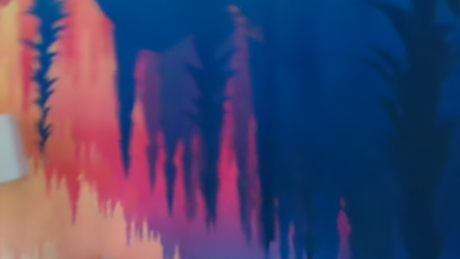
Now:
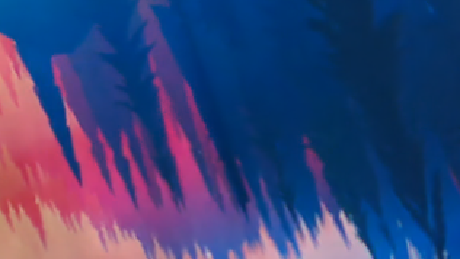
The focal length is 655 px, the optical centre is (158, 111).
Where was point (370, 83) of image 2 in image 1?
[415, 172]
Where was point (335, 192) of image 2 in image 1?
[353, 258]
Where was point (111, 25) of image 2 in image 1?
[204, 40]
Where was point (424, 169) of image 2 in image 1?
out of view
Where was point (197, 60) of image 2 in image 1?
[270, 98]
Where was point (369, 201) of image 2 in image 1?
out of view
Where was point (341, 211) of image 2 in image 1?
out of view
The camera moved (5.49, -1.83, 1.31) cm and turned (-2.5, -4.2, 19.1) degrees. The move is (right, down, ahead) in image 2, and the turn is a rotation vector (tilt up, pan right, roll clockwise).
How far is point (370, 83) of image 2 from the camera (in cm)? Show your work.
Match in image 1: (415, 172)
Lens distortion: small
Corrected for the turn = (415, 172) rotated by (2.5, 4.2, -19.1) degrees = (473, 47)
Parallax in x = 473 − 370 = 103 px
Pixels from centre = 473 − 158 = 315 px
Depth = (focal length × move right − pixels from centre × move ahead) / parallax = (655 × 5.49 − 315 × 1.31) / 103 = (3595.95 − 412.65) / 103 = 3183.3 / 103 = 30.9 cm
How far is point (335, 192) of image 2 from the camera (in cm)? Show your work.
Match in image 1: (353, 258)
Lens distortion: small
Corrected for the turn = (353, 258) rotated by (2.5, 4.2, -19.1) degrees = (438, 151)
Parallax in x = 438 − 335 = 103 px
Pixels from centre = 438 − 158 = 280 px
Depth = (focal length × move right − pixels from centre × move ahead) / parallax = (655 × 5.49 − 280 × 1.31) / 103 = (3595.95 − 366.8) / 103 = 3229.15 / 103 = 31.4 cm
